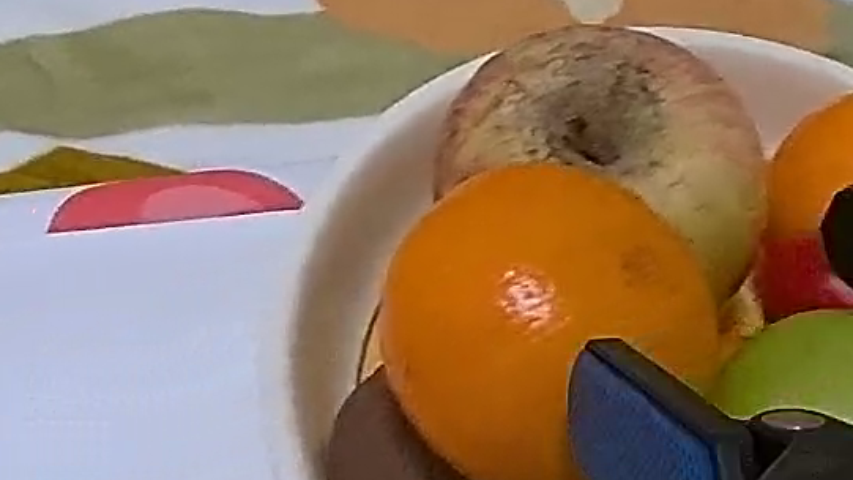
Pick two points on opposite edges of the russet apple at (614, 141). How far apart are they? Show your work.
Actual span: about 6.8 cm
Endpoints: (464, 87), (765, 196)
Apparent span = sqrt((765 - 464)^2 + (196 - 87)^2) = 320 px
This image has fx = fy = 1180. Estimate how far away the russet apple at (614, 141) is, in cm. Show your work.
Distance from the camera = focal length * actual span / apparent span = 1180 * 6.8 / 320 = 25.1 cm
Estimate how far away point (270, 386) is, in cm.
22.6
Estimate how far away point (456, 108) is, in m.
0.247
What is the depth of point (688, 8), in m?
0.616
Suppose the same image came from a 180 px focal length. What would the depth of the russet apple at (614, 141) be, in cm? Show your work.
Distance from the camera = focal length * actual span / apparent span = 180 * 6.8 / 320 = 3.8 cm
